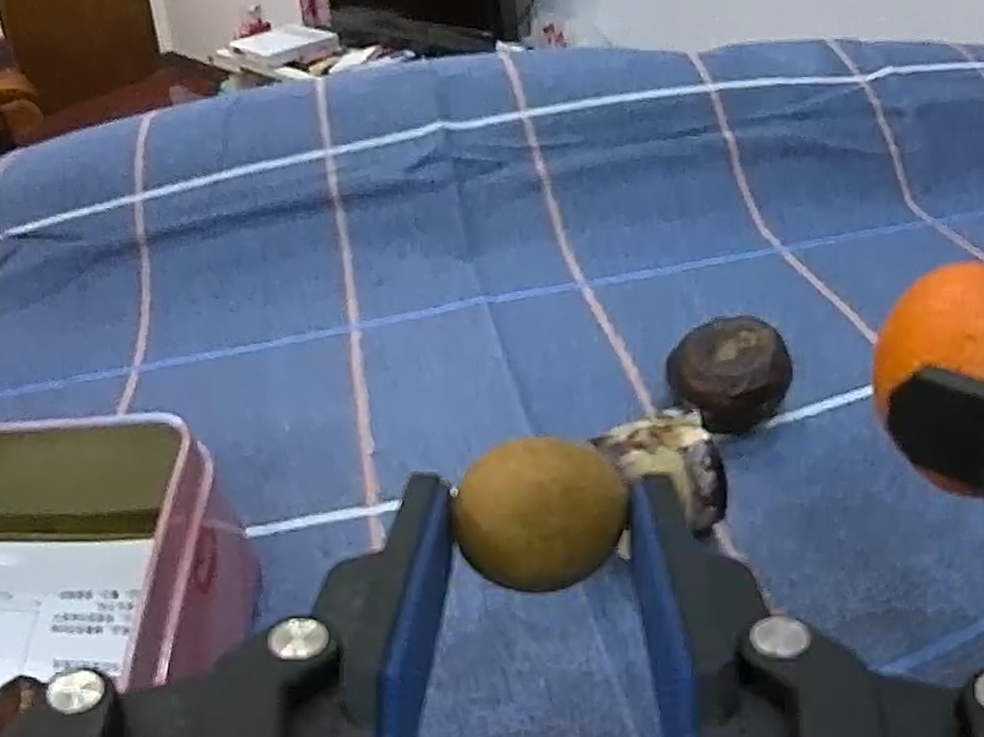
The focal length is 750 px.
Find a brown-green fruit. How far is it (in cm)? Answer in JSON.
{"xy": [537, 513], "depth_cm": 11.0}
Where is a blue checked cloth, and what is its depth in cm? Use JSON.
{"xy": [380, 276], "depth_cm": 29.5}
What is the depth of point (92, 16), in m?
3.410
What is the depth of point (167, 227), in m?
0.295
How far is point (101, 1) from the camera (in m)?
3.411
